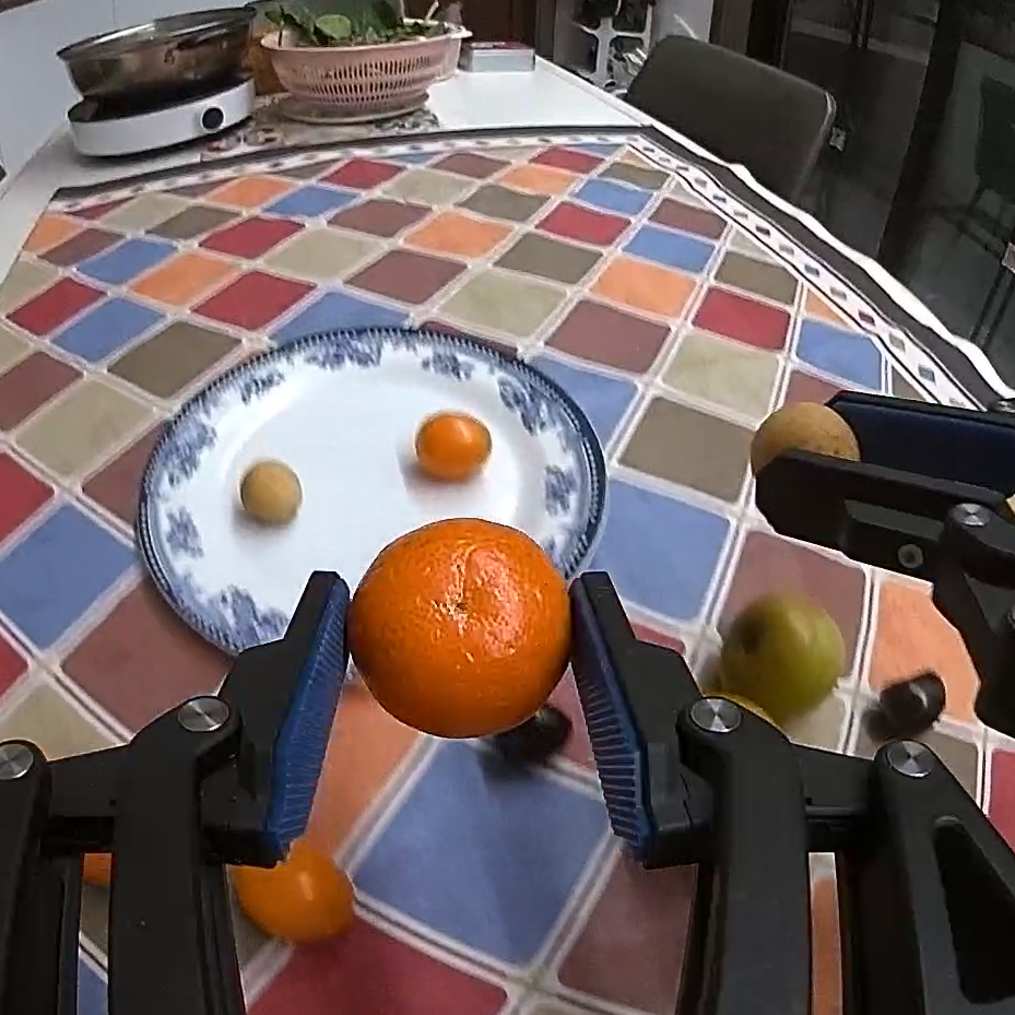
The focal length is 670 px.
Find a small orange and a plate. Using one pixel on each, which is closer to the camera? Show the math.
Small orange: at (462, 605), depth ≈ 10.2 cm
Plate: at (341, 403), depth ≈ 35.4 cm
Depths: 10.2 < 35.4
Answer: small orange
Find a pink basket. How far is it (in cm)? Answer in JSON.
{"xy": [389, 78], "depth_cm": 69.9}
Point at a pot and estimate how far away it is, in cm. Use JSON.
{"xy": [177, 54], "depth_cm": 61.9}
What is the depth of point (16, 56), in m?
1.372
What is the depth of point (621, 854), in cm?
18.8
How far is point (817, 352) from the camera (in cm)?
41.0
